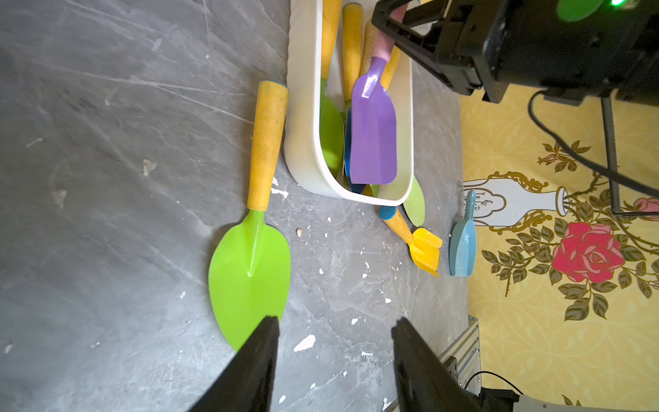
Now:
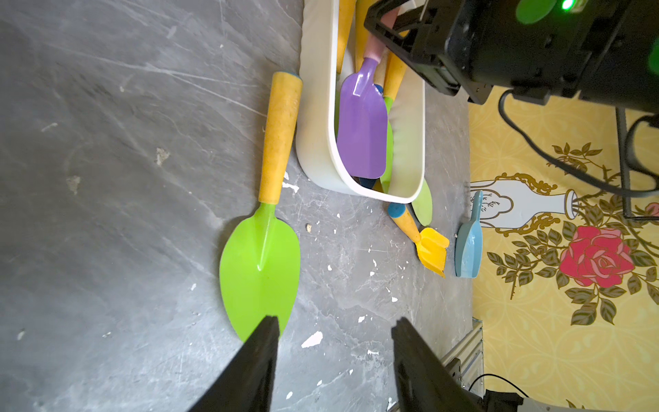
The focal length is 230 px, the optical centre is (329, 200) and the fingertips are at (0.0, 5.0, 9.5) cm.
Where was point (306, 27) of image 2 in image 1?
[292, 35]
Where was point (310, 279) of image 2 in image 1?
[302, 283]
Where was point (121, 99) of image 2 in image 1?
[107, 112]
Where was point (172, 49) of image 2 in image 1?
[158, 61]
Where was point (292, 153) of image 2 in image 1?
[280, 160]
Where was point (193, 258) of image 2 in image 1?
[182, 266]
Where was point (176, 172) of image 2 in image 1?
[164, 182]
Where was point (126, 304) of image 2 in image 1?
[115, 314]
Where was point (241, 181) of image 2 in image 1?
[230, 188]
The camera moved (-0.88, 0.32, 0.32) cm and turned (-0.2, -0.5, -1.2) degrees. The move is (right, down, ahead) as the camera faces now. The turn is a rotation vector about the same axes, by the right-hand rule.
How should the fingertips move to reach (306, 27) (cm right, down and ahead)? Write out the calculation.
In image 1: (292, 35)
Lens distortion: small
Without the rotation = (292, 35) rotated by (0.2, 0.5, 1.2) degrees = (297, 33)
Disparity in x = 297 - 306 = -9 px, too small to triangulate
Depth by eye ≈ 22.7 cm
Right of the camera ≈ -2.3 cm
Down from the camera ≈ -15.9 cm
Offset = (right, down, depth) - fingertips = (-2.3, -15.9, 22.7) - (0.0, 5.0, 9.5) = (-2.3, -20.9, 13.2) cm
Between the fingers? no
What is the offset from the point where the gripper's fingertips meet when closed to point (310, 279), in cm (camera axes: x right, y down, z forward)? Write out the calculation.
In image 1: (302, 283)
Lens distortion: small
Without the rotation = (302, 283) rotated by (0.2, 0.5, 1.2) degrees = (302, 281)
Disparity in x = 302 - 310 = -8 px, too small to triangulate
Depth by eye ≈ 23.6 cm
Right of the camera ≈ -1.9 cm
Down from the camera ≈ 7.6 cm
Offset = (right, down, depth) - fingertips = (-1.9, 7.6, 23.6) - (0.0, 5.0, 9.5) = (-1.9, 2.6, 14.1) cm
Between the fingers? no
